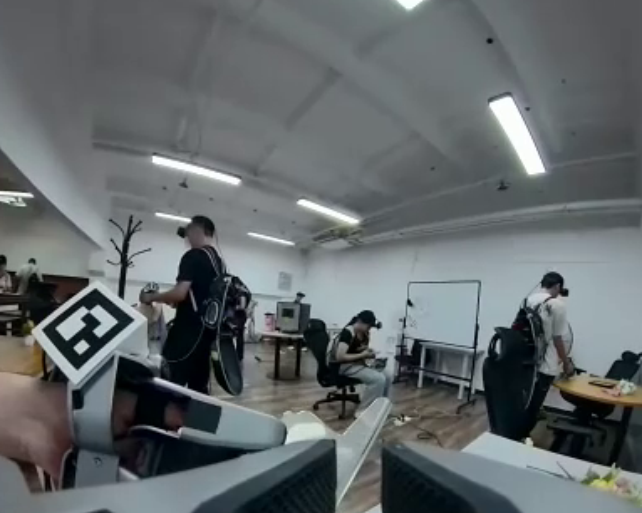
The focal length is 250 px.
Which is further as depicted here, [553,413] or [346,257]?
[346,257]

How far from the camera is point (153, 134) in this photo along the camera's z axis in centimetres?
402.7

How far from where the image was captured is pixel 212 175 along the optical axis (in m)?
3.636

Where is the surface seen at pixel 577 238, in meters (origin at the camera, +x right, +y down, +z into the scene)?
(3.517, -0.463, 2.550)

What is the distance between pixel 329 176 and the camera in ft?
16.710

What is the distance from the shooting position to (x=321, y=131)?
3980 mm

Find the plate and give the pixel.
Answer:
(361, 453)

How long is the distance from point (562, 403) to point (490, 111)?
13.410 feet

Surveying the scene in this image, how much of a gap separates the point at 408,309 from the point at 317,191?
3.255m

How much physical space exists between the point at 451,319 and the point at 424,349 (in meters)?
0.909

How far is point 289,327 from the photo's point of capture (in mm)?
3861

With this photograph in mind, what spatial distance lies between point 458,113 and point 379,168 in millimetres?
1778

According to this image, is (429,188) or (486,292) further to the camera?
(429,188)

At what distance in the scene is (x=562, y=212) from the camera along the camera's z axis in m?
2.526

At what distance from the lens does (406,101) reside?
314.9 cm

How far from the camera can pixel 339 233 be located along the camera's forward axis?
19.651 ft

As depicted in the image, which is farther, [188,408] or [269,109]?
[269,109]

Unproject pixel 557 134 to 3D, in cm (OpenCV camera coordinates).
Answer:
(296.8, -181.1, 245.6)
